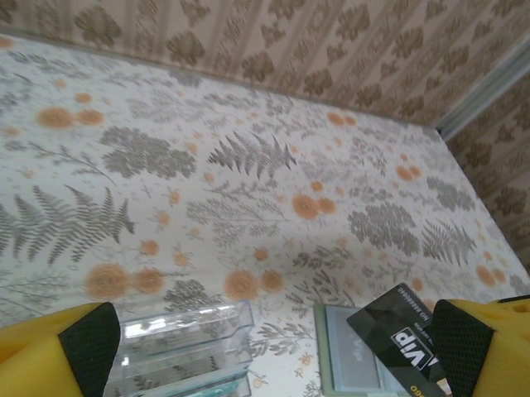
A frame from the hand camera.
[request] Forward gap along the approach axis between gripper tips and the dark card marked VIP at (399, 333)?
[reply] I'd say 90 mm.
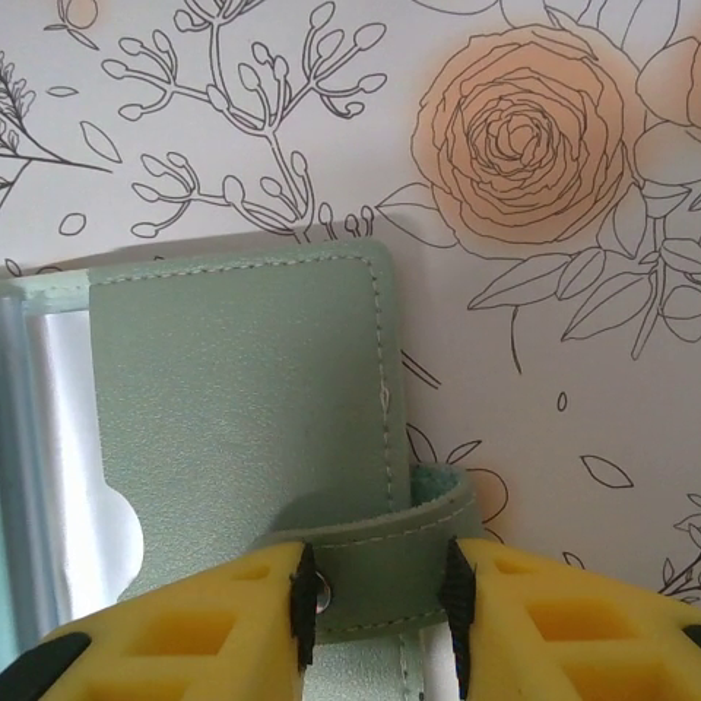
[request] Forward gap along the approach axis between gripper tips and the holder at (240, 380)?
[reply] I'd say 23 mm.
